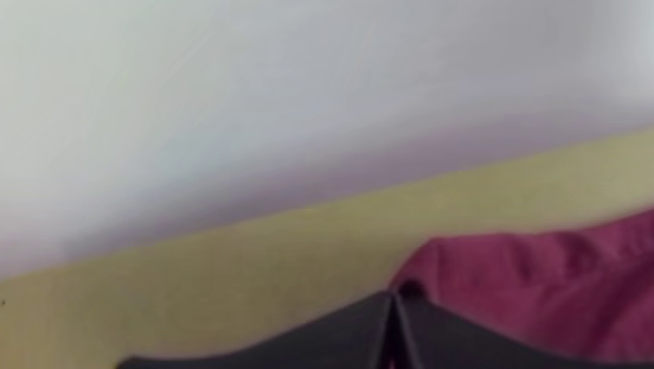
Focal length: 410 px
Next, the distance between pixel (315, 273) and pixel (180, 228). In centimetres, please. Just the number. 26
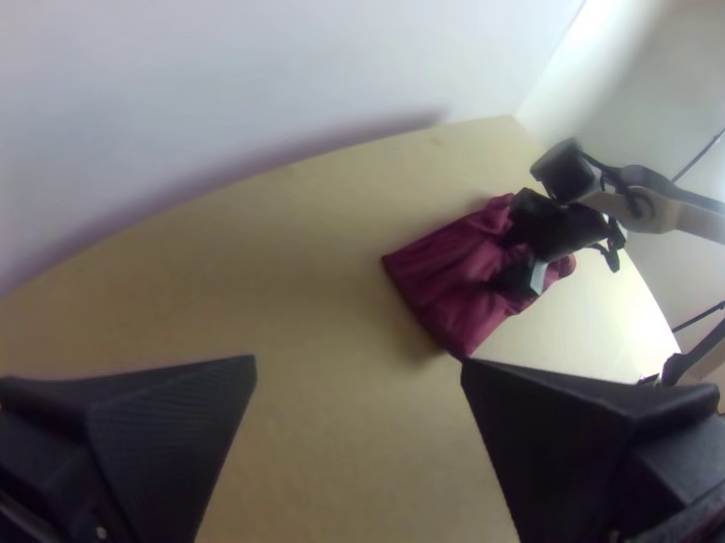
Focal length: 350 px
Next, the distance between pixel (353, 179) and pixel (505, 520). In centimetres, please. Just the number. 55
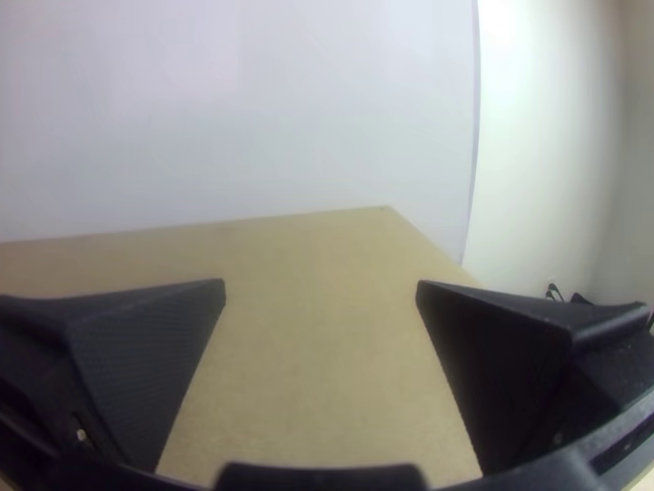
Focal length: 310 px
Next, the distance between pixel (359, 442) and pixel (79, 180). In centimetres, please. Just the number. 75
